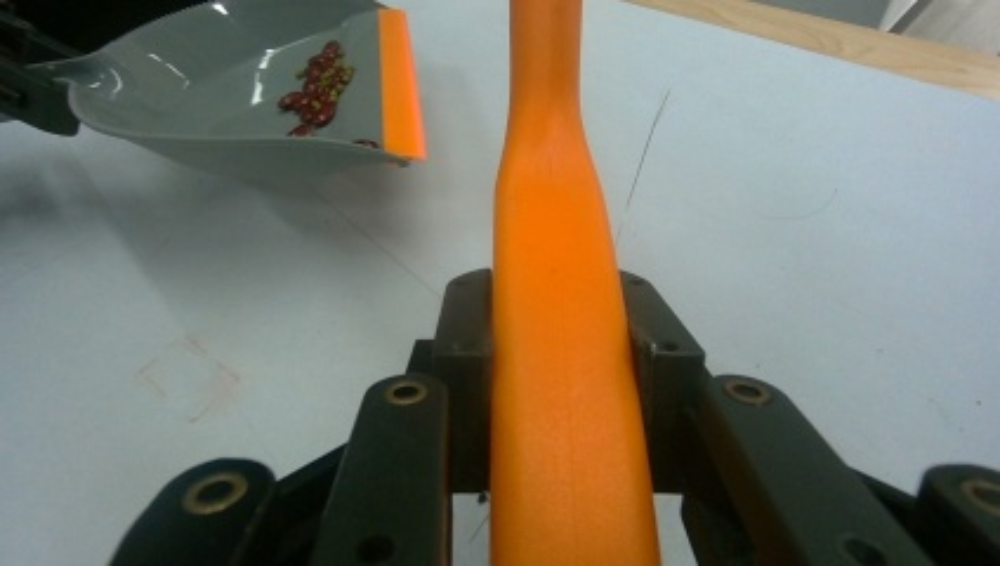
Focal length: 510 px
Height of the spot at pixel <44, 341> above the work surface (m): 0.00
